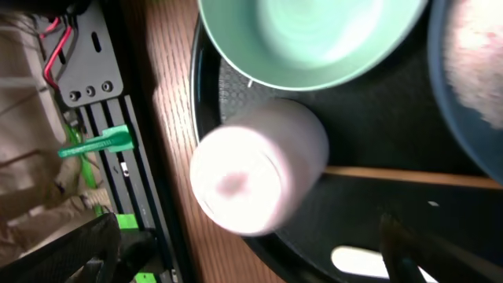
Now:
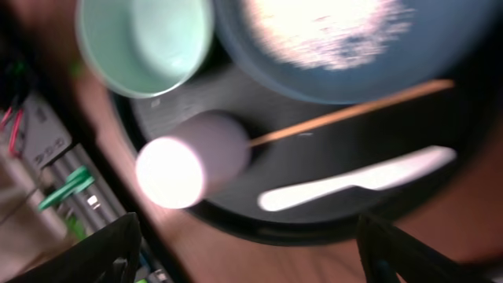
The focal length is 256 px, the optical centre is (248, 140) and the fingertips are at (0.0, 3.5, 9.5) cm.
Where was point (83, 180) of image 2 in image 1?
[121, 143]
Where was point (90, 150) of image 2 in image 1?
[140, 109]
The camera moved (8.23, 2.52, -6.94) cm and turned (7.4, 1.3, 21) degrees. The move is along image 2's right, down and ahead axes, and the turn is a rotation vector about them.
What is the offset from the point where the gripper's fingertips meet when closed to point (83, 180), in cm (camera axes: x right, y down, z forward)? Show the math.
Same point in image 1: (121, 143)
Lens distortion: small
Corrected for the turn = (121, 143) rotated by (-7.4, -1.3, -21) degrees = (127, 224)
Shift in x = 127 - 83 = 44 px
Pixels from centre = 127 - 248 = -121 px
Depth = (focal length · move right - pixels from centre · move ahead) / shift = (256 · 8.23 - (-121) · (-6.94)) / 44 = (2106.88 - 839.74) / 44 = 1267.14 / 44 = 28.8 cm
Right of the camera ≈ -18.8 cm
Down from the camera ≈ 4.6 cm
From the fingertips = (right, down, depth) - fingertips = (-18.8, 4.6, 28.8) - (0.0, 3.5, 9.5) = (-18.8, 1.1, 19.3) cm
If I closed now, would that point be between the fingertips? no
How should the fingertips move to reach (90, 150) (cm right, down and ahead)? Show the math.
Same point in image 1: (140, 109)
Lens distortion: small
Corrected for the turn = (140, 109) rotated by (-7.4, -1.3, -21) degrees = (135, 184)
Shift in x = 135 - 90 = 45 px
Pixels from centre = 135 - 248 = -113 px
Depth = (focal length · move right - pixels from centre · move ahead) / shift = (256 · 8.23 - (-113) · (-6.94)) / 45 = (2106.88 - 784.22) / 45 = 1322.66 / 45 = 29.4 cm
Right of the camera ≈ -18.4 cm
Down from the camera ≈ 1.2 cm
From the fingertips = (right, down, depth) - fingertips = (-18.4, 1.2, 29.4) - (0.0, 3.5, 9.5) = (-18.4, -2.3, 19.9) cm
If I closed now, would that point be between the fingertips? no
